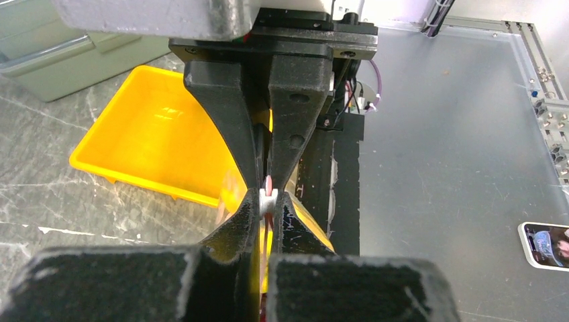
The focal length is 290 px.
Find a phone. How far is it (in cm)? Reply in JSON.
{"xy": [544, 237], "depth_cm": 49.0}
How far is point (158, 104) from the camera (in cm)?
62.4
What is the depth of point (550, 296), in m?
0.46
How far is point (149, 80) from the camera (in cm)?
61.1
